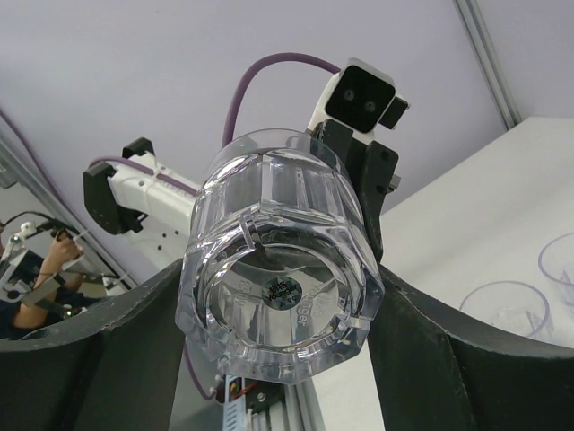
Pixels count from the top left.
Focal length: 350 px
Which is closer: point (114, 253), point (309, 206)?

point (309, 206)

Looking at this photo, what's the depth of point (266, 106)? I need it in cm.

80.3cm

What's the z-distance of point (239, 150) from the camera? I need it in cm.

14.7cm

